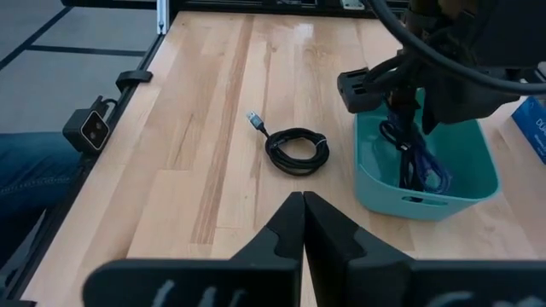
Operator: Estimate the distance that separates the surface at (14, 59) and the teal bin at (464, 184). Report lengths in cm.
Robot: 272.7 cm or so.
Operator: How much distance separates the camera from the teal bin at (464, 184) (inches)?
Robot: About 13.1 in.
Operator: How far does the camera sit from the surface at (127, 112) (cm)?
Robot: Maybe 44.3 cm.
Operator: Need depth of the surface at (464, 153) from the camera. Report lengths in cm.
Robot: 34.6 cm, roughly.
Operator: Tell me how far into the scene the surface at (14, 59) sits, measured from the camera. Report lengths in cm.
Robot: It's about 195.6 cm away.
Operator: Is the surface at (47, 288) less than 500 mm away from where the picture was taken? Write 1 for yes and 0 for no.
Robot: 1
